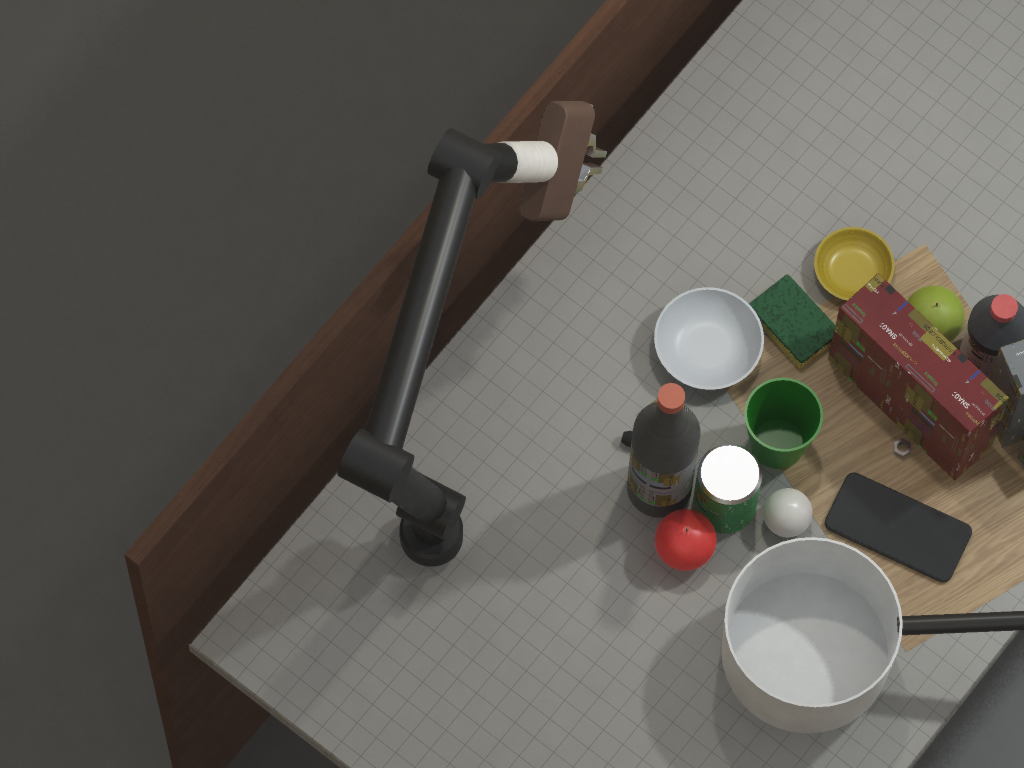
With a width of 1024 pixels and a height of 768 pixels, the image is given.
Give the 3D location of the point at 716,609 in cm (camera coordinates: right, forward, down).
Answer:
(23.5, 495.3, 26.0)

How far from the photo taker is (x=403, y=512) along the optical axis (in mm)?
4859

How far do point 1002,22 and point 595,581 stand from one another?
87.2cm

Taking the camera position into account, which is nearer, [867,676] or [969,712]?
[867,676]

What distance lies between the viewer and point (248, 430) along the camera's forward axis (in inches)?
188.40

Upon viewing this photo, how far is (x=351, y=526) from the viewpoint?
4.98m

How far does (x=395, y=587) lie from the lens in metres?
4.96

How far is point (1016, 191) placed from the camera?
514.3 cm

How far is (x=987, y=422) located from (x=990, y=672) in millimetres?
941

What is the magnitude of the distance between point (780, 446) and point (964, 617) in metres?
0.34

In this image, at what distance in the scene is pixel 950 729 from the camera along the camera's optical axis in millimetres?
5731

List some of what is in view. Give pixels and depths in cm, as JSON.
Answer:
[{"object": "can", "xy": [728, 487], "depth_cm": 488.9}, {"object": "bowl", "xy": [709, 338], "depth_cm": 506.6}]

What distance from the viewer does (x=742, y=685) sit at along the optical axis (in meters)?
4.85

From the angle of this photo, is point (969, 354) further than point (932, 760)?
No

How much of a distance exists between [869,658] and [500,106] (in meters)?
1.39

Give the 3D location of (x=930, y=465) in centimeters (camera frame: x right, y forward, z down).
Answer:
(48.8, 501.8, 9.5)

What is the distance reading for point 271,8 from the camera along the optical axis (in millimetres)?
6096

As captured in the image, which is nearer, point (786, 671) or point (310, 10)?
point (786, 671)
